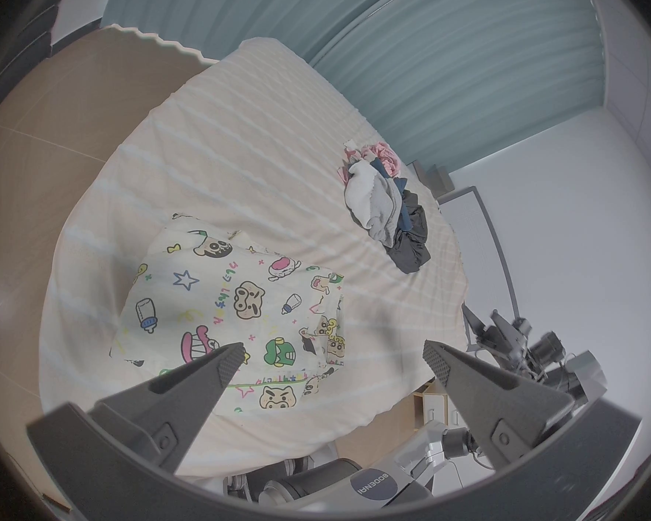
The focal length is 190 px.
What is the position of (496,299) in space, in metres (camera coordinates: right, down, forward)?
(1.361, 0.325, 1.186)

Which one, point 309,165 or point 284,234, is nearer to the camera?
point 284,234

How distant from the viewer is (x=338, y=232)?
18.72 inches

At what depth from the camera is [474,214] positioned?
1463mm

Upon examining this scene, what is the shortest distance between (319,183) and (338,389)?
1.561 ft

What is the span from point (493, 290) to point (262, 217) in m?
1.742

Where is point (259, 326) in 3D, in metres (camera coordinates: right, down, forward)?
(-0.086, 0.087, 0.239)

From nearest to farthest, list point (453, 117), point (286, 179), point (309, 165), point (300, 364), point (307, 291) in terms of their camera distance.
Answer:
1. point (300, 364)
2. point (307, 291)
3. point (286, 179)
4. point (309, 165)
5. point (453, 117)

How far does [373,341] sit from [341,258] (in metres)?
0.223

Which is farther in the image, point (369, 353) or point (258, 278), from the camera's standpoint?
point (369, 353)

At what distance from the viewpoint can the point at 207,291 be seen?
20.4cm

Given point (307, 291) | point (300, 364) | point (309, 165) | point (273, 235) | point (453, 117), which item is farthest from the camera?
point (453, 117)

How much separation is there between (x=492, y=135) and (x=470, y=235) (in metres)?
1.033

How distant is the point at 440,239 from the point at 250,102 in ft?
4.515

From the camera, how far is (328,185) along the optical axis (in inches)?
19.88

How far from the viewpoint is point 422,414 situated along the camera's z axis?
128.6 centimetres

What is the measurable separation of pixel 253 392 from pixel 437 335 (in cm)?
86.7

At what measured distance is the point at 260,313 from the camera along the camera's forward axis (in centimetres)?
24.3

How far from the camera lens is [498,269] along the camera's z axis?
122.4cm

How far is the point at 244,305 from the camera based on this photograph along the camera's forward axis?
0.229 metres

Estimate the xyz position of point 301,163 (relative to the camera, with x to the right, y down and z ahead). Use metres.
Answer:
(-0.063, -0.248, 0.454)

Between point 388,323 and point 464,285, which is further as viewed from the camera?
point 464,285

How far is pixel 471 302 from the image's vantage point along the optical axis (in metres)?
1.310
